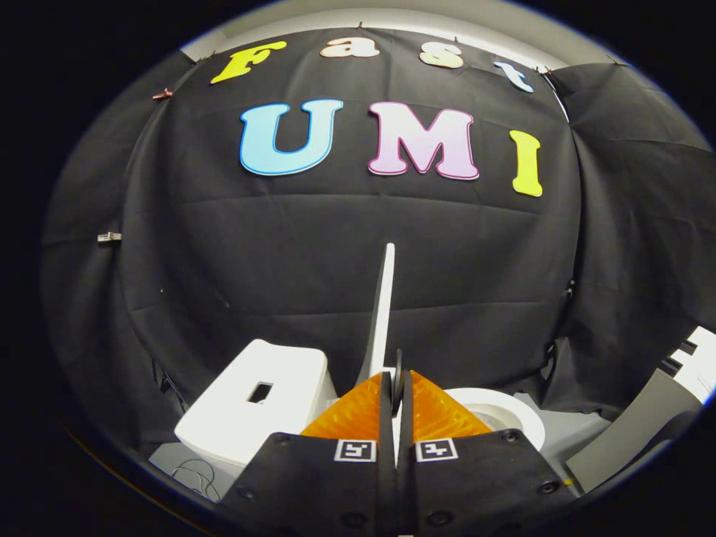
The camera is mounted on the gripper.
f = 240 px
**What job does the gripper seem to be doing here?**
Apparently moving a toilet lid

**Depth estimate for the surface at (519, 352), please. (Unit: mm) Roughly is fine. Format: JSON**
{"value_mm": 885}

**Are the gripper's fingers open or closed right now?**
Closed, or very nearly so

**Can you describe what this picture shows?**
A wide-angle view shows a gripper with orange fingers in front of what looks like a small white toilet, with a black cloth backdrop carrying colourful letters that spell "Fast UMI".

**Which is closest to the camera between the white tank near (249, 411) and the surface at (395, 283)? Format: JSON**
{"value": "white tank near (249, 411)"}

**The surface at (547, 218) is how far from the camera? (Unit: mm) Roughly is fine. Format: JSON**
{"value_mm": 772}

